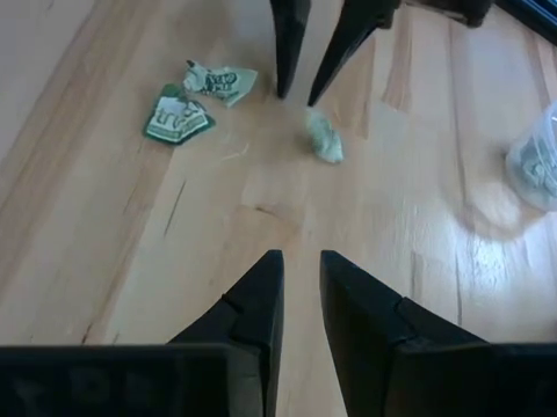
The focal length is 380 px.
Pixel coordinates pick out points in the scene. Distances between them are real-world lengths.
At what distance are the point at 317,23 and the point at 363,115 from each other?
93 millimetres

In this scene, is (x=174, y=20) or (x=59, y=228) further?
(x=174, y=20)

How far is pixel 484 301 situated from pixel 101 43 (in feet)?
1.04

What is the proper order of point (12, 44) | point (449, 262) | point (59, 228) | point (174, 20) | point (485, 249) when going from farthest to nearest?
point (485, 249) > point (449, 262) > point (174, 20) > point (12, 44) > point (59, 228)

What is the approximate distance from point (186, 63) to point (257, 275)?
7.94 inches

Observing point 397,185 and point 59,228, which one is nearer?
point 59,228

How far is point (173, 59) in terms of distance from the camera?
9.55 inches

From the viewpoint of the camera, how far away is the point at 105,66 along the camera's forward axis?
219 mm

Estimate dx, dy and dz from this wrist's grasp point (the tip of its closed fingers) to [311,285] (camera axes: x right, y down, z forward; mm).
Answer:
(10, 28, 117)

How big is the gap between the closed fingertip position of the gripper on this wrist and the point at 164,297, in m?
0.11

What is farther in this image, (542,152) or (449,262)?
(542,152)

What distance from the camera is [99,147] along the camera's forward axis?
0.20 m

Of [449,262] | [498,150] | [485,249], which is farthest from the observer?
[498,150]

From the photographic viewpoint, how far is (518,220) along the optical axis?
34.2cm

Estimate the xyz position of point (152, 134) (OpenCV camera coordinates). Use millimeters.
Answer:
(-73, -42, 216)

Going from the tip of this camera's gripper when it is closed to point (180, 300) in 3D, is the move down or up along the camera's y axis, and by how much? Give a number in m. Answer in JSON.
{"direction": "down", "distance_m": 0.029}

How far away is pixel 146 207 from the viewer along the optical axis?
20.0cm

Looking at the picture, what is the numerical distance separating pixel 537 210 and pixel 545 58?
0.28 meters

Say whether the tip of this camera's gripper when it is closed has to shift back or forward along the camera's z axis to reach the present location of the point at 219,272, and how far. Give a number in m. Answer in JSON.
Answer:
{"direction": "forward", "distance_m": 0.095}

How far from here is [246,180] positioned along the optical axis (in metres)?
0.23

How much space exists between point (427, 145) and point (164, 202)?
23.1 cm

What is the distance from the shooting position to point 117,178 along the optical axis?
0.652ft

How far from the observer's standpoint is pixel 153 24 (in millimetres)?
246

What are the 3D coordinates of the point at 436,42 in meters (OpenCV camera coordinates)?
(0.168, -0.176, 0.398)

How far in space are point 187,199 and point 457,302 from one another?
0.20 metres

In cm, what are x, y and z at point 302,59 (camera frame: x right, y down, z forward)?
(1.9, -11.8, 29.7)

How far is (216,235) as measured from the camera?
21.1cm
